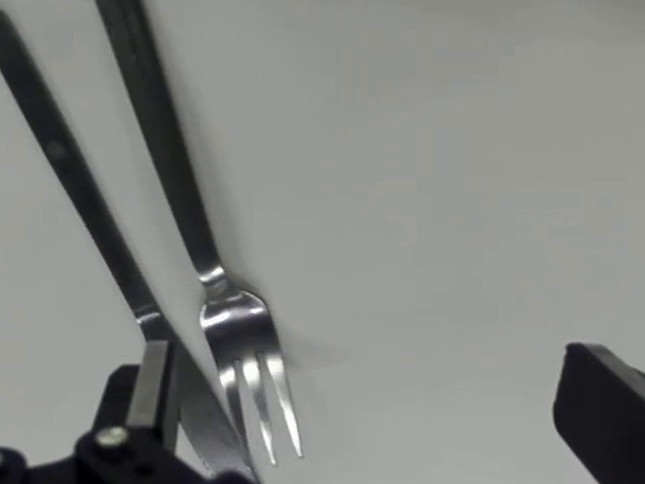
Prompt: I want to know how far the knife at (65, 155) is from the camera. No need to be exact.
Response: roughly 0.23 m

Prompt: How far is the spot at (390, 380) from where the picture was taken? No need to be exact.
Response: roughly 0.25 m

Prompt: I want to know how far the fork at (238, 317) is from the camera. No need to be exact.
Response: roughly 0.25 m

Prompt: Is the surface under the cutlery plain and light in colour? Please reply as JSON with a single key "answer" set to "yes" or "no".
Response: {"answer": "yes"}

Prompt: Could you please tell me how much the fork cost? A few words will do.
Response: Sorry, the photo can't show its price.

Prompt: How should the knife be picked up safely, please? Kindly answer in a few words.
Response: By the handle, avoiding the blade.

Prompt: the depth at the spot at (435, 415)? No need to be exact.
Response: roughly 0.25 m

